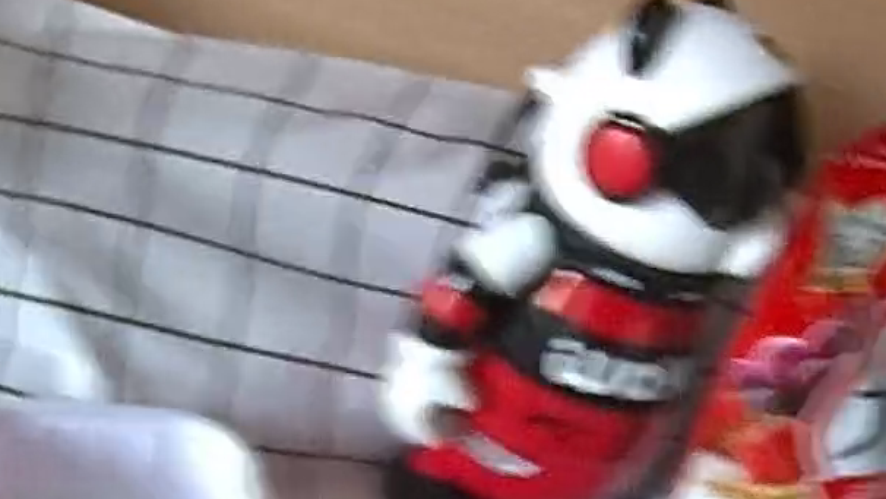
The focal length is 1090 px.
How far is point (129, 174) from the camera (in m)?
0.41
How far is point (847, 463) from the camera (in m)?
0.43
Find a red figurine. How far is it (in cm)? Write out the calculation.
Position in the image: (543, 369)
Edges: (469, 226), (698, 345)
Span in the image = √((698 - 469)² + (345 - 226)²) = 258 px
Real span ≈ 9.3 cm
Distance from the camera = focal length · real span / span in the image = 1090 · 9.3 / 258 = 39.3 cm
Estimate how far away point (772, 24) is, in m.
0.45
